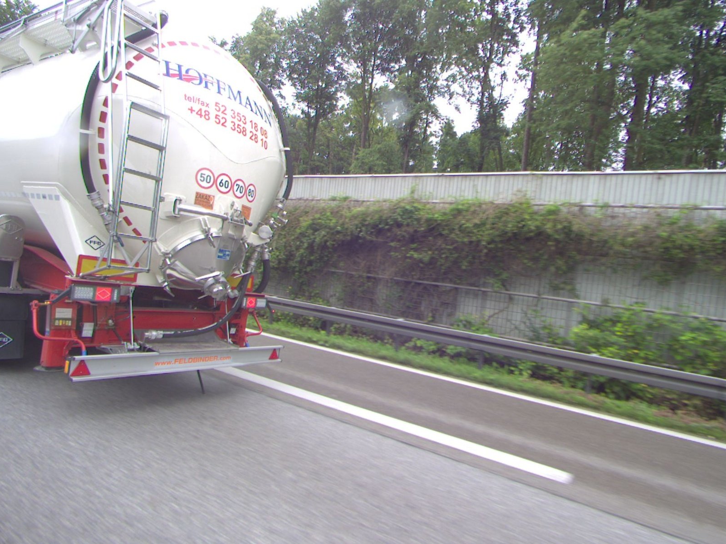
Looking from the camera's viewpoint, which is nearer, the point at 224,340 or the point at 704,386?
the point at 224,340

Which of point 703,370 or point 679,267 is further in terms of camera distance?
point 679,267

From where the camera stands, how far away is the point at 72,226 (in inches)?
178

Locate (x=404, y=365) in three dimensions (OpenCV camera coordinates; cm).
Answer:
(85, 180, 892)

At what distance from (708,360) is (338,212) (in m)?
9.21

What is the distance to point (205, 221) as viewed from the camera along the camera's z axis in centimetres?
392

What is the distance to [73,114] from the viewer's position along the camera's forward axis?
3.87 m

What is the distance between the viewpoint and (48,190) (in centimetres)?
441

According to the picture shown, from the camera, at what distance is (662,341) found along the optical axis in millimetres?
8803

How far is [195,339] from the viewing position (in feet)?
14.6

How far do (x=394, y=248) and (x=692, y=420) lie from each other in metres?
7.28

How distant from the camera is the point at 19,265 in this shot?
4648 mm

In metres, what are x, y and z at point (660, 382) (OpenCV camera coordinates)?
(4.73, 1.69, 6.85)

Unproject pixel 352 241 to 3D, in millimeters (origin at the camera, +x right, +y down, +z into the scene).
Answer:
(-288, -817, 12491)

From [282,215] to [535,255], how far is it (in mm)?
7349

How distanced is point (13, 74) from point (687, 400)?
1120 cm

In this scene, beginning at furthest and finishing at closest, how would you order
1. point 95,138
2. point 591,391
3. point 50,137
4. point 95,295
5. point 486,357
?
point 486,357, point 591,391, point 95,295, point 50,137, point 95,138

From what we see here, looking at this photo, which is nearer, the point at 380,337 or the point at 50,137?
the point at 50,137

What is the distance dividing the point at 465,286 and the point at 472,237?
120 centimetres

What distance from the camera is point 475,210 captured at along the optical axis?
10.5m

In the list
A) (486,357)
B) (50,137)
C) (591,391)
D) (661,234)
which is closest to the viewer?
(50,137)

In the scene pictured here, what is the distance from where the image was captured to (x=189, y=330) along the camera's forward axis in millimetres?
4353

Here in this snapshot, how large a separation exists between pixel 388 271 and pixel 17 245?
344 inches
